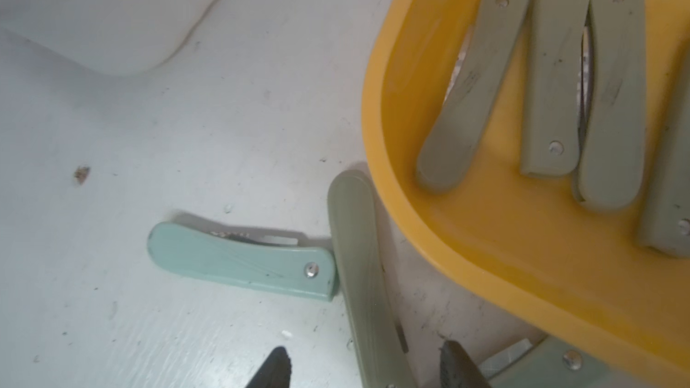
Ignoring sideways offset, the yellow box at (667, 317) is ahead of the fingertips along the gripper's pointing direction by 2.5cm.
The left-right offset of the yellow box with respect to the end effector is 12.7cm right.
